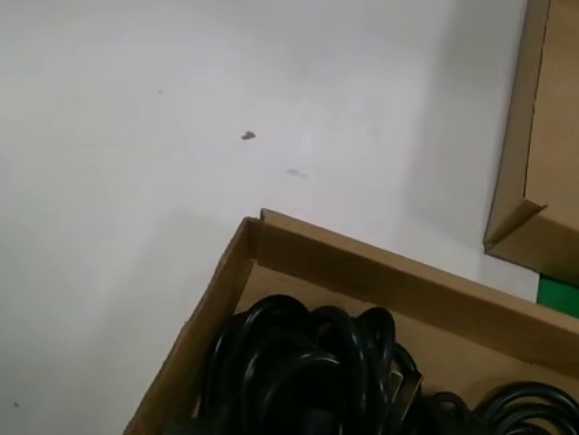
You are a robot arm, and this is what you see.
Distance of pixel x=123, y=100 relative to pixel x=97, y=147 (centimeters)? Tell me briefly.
They're about 3.3 cm apart.
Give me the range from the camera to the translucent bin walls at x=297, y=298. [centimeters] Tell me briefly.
The camera can't see the translucent bin walls from here.
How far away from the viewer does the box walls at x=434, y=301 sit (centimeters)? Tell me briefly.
About 23.8 cm from the camera.
